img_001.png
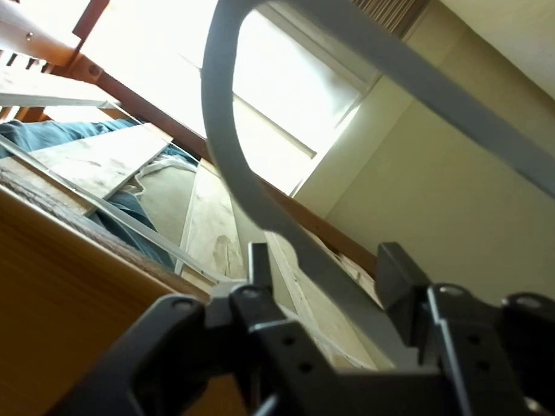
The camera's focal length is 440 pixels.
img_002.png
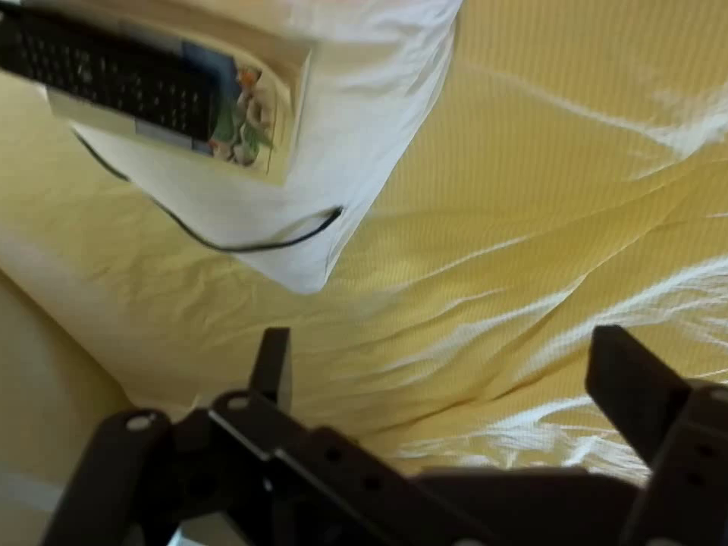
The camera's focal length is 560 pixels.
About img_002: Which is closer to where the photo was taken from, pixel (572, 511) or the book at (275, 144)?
pixel (572, 511)

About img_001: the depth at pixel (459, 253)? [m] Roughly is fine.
1.3

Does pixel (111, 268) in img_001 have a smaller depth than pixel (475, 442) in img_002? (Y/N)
Y

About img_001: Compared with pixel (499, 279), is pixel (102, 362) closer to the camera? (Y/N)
Y

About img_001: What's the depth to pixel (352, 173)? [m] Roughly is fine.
1.3

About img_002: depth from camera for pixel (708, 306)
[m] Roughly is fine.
0.7

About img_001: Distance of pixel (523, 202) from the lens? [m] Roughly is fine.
1.4

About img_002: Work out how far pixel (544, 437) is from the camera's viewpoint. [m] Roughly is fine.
1.1

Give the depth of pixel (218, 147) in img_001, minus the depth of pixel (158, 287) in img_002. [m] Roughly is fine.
-1.0

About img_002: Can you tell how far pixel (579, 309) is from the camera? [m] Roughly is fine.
0.8

